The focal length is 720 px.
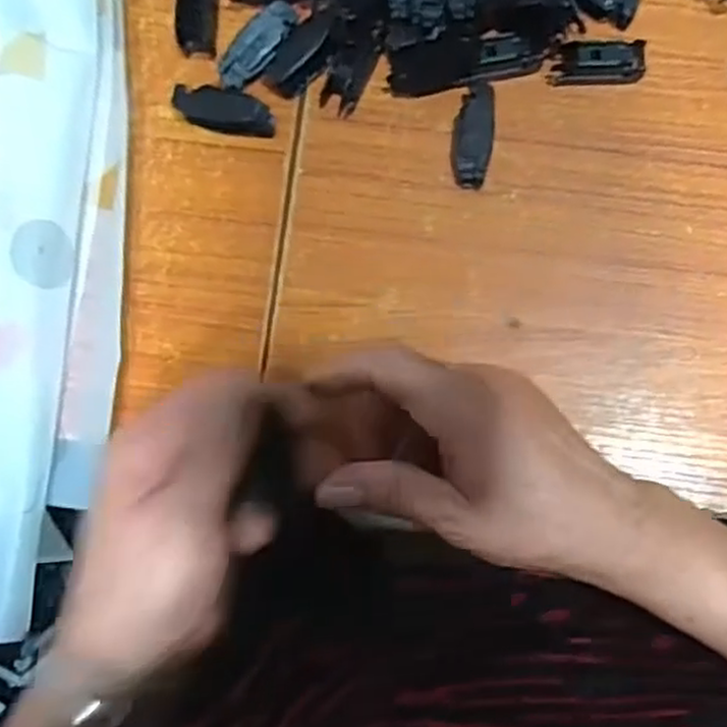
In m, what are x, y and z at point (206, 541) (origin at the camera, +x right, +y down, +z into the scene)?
(-0.058, 0.070, 0.295)

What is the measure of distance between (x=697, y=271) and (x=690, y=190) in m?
0.042

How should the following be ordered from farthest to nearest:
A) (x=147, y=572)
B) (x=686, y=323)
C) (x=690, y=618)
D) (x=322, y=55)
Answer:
1. (x=322, y=55)
2. (x=686, y=323)
3. (x=147, y=572)
4. (x=690, y=618)

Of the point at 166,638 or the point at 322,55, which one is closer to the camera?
the point at 166,638

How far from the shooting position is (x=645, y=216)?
0.357 meters

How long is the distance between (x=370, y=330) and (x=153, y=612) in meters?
0.164

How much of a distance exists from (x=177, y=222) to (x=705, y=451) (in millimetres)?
296

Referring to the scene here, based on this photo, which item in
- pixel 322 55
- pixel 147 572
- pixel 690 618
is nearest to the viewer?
pixel 690 618

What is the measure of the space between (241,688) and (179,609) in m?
0.172

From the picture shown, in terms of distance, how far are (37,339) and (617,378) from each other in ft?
0.923

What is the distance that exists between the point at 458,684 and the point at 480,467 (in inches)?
4.80

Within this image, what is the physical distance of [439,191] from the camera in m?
0.380

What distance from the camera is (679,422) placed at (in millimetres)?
342

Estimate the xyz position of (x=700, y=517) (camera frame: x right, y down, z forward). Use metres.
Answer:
(0.141, 0.065, 0.277)

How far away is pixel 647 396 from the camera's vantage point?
349mm

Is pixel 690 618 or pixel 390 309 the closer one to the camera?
pixel 690 618

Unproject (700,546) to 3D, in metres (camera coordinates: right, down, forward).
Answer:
(0.135, 0.073, 0.264)

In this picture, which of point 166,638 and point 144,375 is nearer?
point 166,638

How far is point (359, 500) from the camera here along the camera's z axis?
29.3 centimetres

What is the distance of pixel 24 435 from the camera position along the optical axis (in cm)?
37.6

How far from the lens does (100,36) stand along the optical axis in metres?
0.410

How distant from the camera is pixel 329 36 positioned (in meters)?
0.382

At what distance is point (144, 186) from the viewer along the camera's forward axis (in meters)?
0.411
